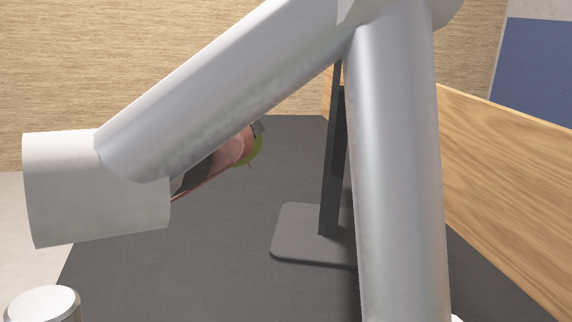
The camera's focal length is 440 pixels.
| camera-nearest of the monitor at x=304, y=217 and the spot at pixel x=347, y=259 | spot at pixel x=347, y=259 |
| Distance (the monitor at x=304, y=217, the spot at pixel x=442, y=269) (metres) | 0.618 |
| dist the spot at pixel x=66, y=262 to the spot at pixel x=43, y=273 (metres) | 1.651 |
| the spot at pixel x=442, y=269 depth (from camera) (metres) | 0.262 |
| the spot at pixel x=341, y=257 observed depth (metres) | 0.746 |
